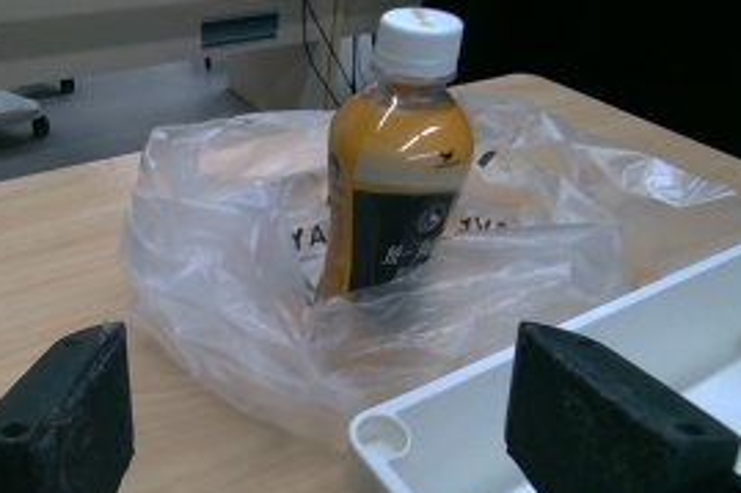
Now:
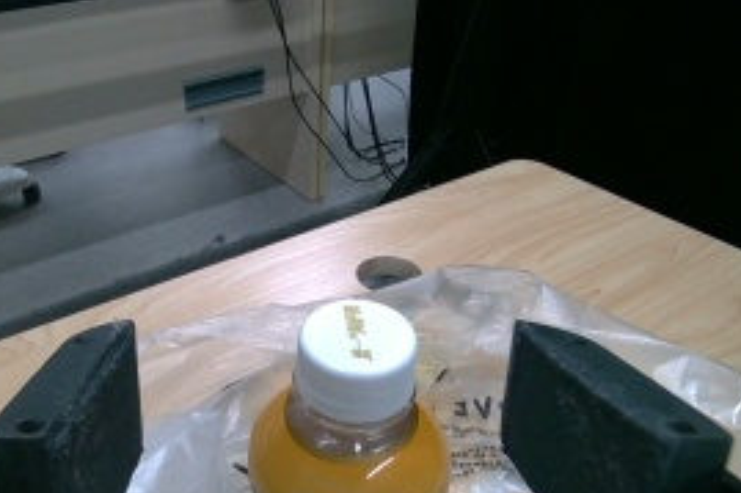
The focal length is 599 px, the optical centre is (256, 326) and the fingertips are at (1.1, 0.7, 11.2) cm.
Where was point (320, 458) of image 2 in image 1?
[388, 113]
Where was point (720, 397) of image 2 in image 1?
[674, 186]
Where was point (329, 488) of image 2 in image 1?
[392, 133]
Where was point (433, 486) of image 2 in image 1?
[463, 145]
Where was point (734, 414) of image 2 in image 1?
[683, 197]
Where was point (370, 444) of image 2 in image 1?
[423, 104]
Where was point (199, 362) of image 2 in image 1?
[262, 149]
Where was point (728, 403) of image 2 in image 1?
[679, 188]
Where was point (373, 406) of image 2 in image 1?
[433, 62]
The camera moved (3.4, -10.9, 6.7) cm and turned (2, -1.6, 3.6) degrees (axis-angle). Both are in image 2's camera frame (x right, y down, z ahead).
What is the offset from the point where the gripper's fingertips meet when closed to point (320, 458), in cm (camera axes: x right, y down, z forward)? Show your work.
Match in image 1: (388, 113)
Lens distortion: small
With the camera's turn undone = (388, 113) rotated by (-2, 1.6, -3.6) degrees = (391, 127)
Disparity in y = 127 − 458 = -331 px
Pixels from centre = 127 − 326 = -199 px
Depth = (focal length × move down − pixels from centre × move ahead) / disparity = (599 × (-10.9) − (-199) × 6.7) / (-331) = (-6529.1 − (-1333.3)) / (-331) = -5195.8 / (-331) = 15.7 cm
Right of the camera = (x − centre x) × depth / focal length = (320 − 256) × 15.7 / 599 = 1.7 cm
Down from the camera = (y − centre y) × depth / focal length = (458 − 326) × 15.7 / 599 = 3.5 cm
From the fingertips = (right, down, depth) − fingertips = (1.7, 3.5, 15.7) − (1.1, 0.7, 11.2) = (0.6, 2.8, 4.5) cm
Between the fingers? no
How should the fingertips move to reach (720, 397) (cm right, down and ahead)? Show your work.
Match in image 1: (674, 186)
Lens distortion: small
With the camera's turn undone = (674, 186) rotated by (-2, 1.6, -3.6) degrees = (687, 179)
Disparity in y = 179 − 397 = -218 px
Pixels from centre = 179 − 326 = -147 px
Depth = (focal length × move down − pixels from centre × move ahead) / disparity = (599 × (-10.9) − (-147) × 6.7) / (-218) = (-6529.1 − (-984.9)) / (-218) = -5544.2 / (-218) = 25.4 cm
Right of the camera ≈ 19.9 cm
Down from the camera ≈ 3.1 cm
From the fingertips = (right, down, depth) − fingertips = (19.9, 3.1, 25.4) − (1.1, 0.7, 11.2) = (18.8, 2.4, 14.2) cm
Between the fingers? no
